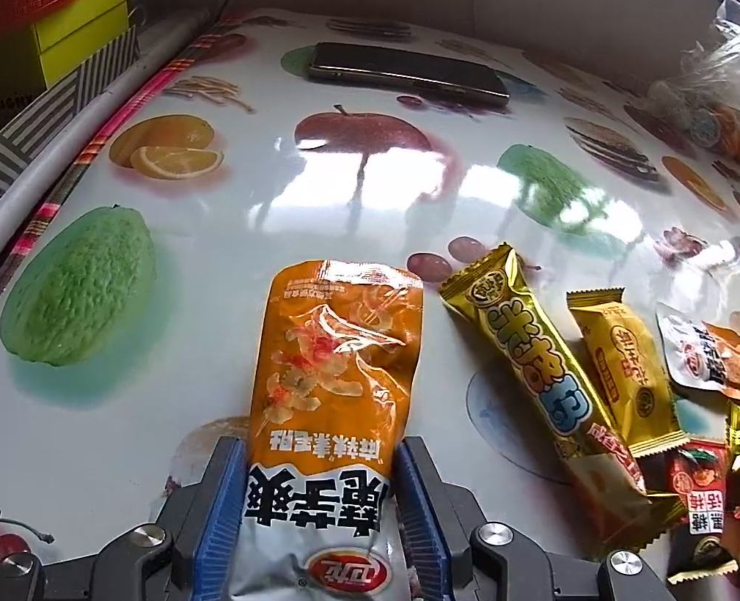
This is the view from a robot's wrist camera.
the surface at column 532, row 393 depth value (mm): 152
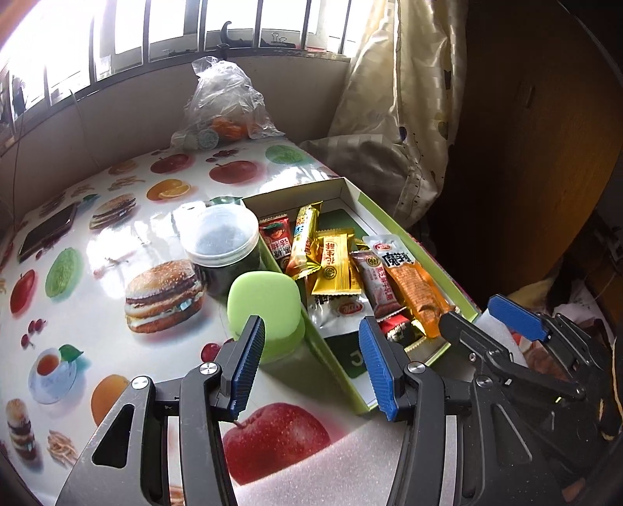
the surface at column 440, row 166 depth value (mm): 553
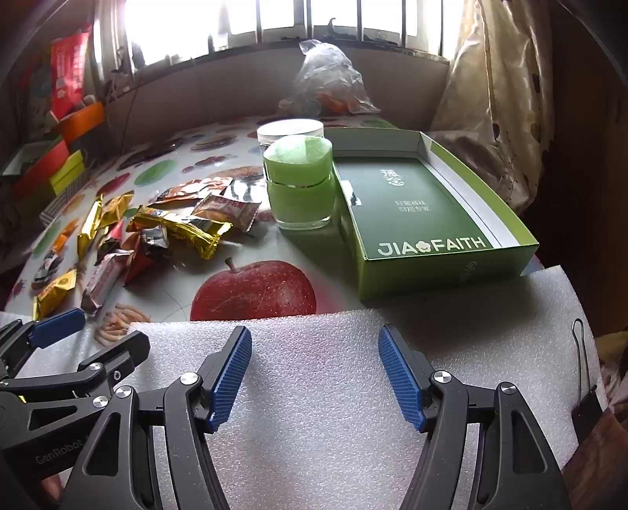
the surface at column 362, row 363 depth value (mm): 114
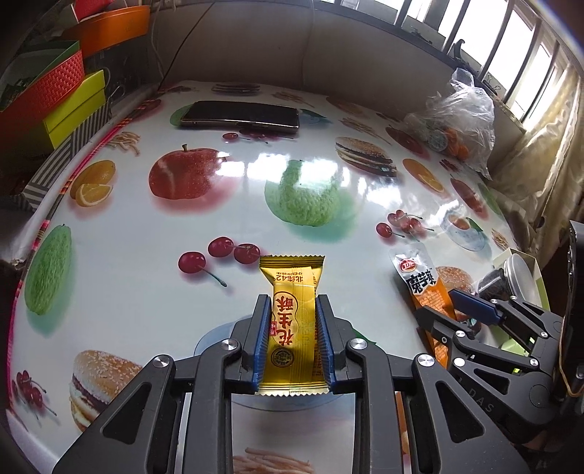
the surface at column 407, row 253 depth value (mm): 191
